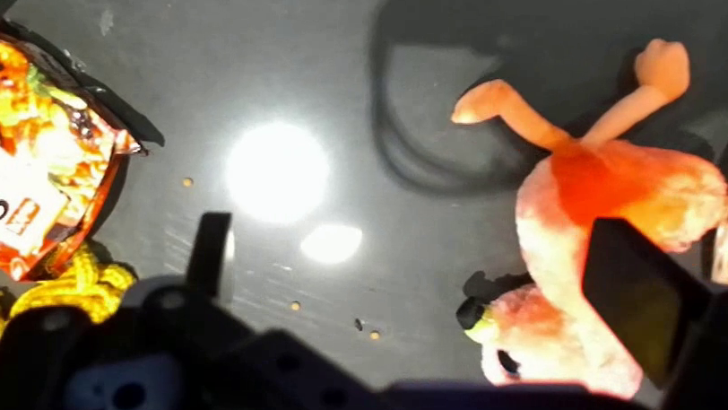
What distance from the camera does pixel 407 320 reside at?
17.95 inches

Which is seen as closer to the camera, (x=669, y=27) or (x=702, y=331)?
(x=702, y=331)

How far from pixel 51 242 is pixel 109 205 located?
5.3 centimetres

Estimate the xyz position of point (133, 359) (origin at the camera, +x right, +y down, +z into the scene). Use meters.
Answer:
(-0.039, 0.026, 0.108)

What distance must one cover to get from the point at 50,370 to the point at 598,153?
0.34 m

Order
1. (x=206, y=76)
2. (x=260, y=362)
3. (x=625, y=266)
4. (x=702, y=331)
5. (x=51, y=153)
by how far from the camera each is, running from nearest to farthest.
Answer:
1. (x=260, y=362)
2. (x=702, y=331)
3. (x=625, y=266)
4. (x=51, y=153)
5. (x=206, y=76)

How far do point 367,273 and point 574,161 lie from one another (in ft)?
0.49

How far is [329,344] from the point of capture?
0.46m

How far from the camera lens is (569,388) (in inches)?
4.15

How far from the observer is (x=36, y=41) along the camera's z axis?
0.42m

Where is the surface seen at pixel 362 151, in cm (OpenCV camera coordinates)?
(-0.1, -3.5, 43.2)

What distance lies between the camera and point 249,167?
43.6cm

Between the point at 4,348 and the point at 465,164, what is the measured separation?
0.36 m

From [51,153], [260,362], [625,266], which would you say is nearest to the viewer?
[260,362]

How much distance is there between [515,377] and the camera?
0.42 m

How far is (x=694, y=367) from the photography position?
0.328 ft

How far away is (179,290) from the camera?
0.375 feet

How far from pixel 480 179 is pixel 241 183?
0.16m

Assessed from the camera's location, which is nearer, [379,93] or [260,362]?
[260,362]

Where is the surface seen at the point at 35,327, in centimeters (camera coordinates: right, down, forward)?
(-5.1, 1.9, 9.9)

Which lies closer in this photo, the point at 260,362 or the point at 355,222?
the point at 260,362

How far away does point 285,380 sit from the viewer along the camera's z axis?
0.09 m

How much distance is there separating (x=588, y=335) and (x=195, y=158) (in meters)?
0.26
